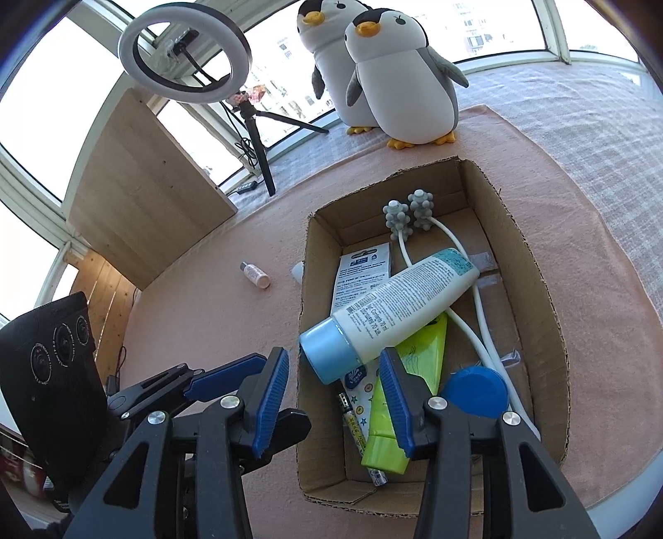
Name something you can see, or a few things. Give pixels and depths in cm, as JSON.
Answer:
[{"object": "round dark blue lid", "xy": [475, 392], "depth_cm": 13.8}, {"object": "flat printed sachet", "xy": [360, 270], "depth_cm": 24.9}, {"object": "open brown cardboard box", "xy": [534, 265], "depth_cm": 12.2}, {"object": "lime-green tube", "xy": [426, 356], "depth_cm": 16.5}, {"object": "pale blue cap", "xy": [330, 350], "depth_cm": 16.8}]

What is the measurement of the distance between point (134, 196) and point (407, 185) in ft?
2.079

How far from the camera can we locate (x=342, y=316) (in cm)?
18.0

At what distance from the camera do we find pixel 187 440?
61mm

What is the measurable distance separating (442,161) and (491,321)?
0.145 m

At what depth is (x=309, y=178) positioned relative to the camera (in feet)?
1.373

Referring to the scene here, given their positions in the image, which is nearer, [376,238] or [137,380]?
[376,238]

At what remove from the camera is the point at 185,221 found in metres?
0.538

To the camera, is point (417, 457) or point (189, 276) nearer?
point (417, 457)

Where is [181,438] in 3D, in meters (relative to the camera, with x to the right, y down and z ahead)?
(-0.049, 0.049, 0.061)

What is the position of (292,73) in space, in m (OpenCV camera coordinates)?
(-0.087, -0.465, 0.405)

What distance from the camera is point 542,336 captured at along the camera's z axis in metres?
0.120

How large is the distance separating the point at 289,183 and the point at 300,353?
0.376m

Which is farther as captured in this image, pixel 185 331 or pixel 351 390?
pixel 185 331

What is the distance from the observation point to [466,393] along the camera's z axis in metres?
0.142

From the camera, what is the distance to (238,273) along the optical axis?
1.319 feet

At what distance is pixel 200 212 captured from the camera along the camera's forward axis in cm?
52.3

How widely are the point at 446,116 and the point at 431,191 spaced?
0.471ft
